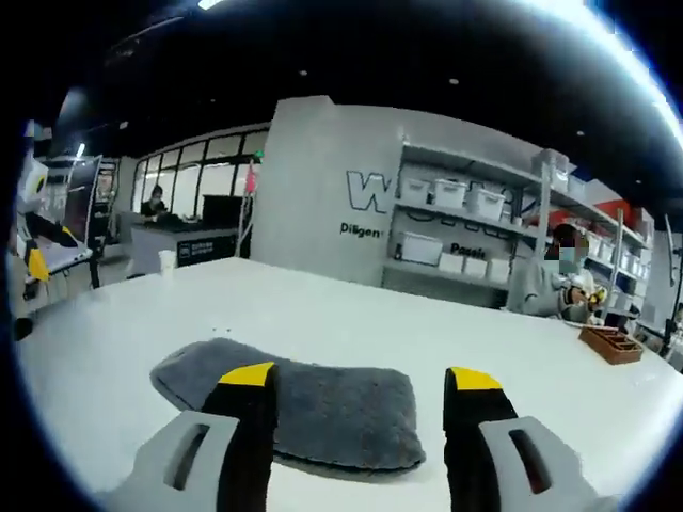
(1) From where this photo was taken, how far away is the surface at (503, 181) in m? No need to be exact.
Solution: Approximately 2.0 m
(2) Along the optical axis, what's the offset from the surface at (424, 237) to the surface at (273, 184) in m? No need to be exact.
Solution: Approximately 0.5 m
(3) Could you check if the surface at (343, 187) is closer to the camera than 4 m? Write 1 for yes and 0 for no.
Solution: 1
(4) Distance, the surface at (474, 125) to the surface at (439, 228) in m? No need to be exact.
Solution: Approximately 1.5 m
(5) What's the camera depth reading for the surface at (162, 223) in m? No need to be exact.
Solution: Approximately 1.9 m
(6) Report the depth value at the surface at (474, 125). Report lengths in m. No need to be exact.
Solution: Approximately 2.1 m
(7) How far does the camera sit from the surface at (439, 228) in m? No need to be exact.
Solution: Approximately 2.4 m
